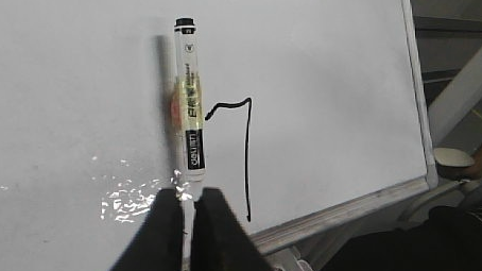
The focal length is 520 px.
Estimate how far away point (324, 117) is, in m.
0.530
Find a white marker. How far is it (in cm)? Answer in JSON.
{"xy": [185, 30], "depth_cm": 36.9}
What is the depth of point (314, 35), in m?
0.530
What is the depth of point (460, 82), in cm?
65.5
